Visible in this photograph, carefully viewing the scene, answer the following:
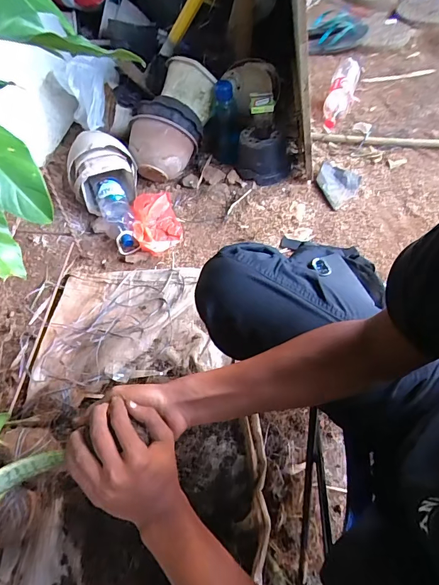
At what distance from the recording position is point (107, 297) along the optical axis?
0.994 metres

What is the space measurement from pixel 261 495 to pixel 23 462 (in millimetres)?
432

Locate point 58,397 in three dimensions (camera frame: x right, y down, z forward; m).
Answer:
(-0.328, 0.215, 0.785)

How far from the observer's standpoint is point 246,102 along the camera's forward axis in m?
1.213

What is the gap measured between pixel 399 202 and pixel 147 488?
3.367 feet

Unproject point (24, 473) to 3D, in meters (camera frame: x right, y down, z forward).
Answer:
(-0.224, 0.208, 0.442)

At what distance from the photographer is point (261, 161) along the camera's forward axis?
111.3cm

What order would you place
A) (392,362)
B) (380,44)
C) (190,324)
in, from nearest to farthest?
(392,362)
(190,324)
(380,44)

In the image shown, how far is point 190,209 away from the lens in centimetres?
116.7

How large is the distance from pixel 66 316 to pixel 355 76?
3.924ft

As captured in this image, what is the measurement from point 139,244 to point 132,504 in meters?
0.791

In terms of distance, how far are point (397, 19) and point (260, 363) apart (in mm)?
1658

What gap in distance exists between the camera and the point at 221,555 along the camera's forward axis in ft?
1.177

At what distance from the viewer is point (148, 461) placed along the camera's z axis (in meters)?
0.378

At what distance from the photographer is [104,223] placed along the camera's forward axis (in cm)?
112.9

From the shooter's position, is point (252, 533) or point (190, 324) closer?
point (252, 533)

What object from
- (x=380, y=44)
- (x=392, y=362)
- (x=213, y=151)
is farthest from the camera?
(x=380, y=44)

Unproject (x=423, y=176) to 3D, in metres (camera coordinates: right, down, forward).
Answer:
(0.605, -0.344, 1.141)

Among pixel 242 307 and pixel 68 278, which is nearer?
pixel 242 307

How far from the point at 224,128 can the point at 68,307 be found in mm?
713

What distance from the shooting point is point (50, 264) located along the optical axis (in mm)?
1088

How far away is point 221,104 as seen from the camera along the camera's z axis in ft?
3.699

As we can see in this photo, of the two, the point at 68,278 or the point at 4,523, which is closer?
the point at 4,523
